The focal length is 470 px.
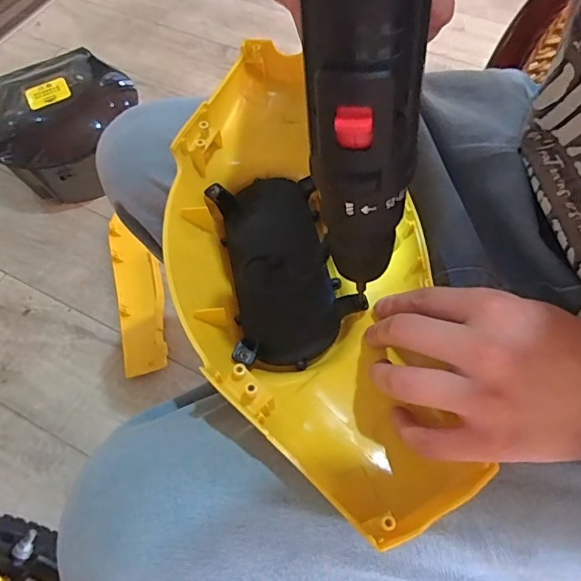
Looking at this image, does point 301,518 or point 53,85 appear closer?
point 301,518

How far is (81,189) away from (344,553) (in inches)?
36.60

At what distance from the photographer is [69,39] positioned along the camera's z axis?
4.144ft

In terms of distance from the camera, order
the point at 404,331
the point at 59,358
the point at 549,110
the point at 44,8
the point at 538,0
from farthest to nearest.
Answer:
the point at 44,8, the point at 59,358, the point at 538,0, the point at 549,110, the point at 404,331

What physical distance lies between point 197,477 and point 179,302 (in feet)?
0.358

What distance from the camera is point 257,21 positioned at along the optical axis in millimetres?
1272

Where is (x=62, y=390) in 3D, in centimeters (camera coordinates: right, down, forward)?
(-38.7, 17.0, 80.7)

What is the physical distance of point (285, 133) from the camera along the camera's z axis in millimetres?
409

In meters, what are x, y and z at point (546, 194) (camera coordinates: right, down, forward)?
(0.180, -0.067, 0.333)

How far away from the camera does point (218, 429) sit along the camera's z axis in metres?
0.289

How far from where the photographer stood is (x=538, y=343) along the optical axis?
0.741 ft

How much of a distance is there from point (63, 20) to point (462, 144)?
1.336 metres

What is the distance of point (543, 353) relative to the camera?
225mm

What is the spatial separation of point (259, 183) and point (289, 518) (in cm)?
24.8

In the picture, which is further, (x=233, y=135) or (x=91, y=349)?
(x=91, y=349)

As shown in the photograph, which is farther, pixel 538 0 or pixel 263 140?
pixel 538 0

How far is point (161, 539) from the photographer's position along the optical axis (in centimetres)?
25.4

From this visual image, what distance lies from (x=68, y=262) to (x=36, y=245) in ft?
0.286

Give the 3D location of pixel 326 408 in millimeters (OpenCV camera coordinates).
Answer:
(23, 75, 301)

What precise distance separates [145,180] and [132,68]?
37.82 inches

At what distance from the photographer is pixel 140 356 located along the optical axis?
32.18 inches

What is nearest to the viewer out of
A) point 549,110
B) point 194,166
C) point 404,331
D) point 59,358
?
point 404,331

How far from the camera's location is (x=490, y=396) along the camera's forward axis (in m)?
0.227
